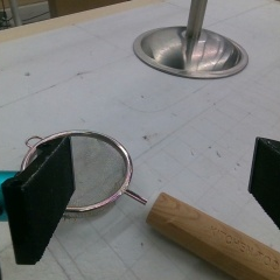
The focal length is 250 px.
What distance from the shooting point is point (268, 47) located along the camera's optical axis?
35.8cm

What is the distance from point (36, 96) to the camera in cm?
24.1

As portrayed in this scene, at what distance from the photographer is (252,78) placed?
0.953ft

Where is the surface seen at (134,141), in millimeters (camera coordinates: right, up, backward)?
(-4, -1, -205)

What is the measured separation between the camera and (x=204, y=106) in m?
0.245

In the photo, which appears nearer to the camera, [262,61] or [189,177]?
[189,177]

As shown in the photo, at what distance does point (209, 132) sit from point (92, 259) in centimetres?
13.8

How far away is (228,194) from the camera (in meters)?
0.173

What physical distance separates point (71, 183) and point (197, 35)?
290mm

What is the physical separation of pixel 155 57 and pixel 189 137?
134mm

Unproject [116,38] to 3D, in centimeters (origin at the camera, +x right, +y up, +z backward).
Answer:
(-3.3, 14.1, -34.9)

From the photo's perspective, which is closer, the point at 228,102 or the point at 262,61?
the point at 228,102

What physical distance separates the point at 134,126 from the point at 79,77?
96mm

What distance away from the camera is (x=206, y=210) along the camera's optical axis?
0.536 feet

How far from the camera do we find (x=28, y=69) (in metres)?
0.276

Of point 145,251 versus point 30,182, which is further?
point 145,251

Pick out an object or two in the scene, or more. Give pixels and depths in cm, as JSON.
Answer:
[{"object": "wooden handle", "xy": [216, 241], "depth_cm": 13.1}, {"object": "strainer", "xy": [98, 169], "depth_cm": 18.1}]

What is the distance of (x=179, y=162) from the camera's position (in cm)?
19.2
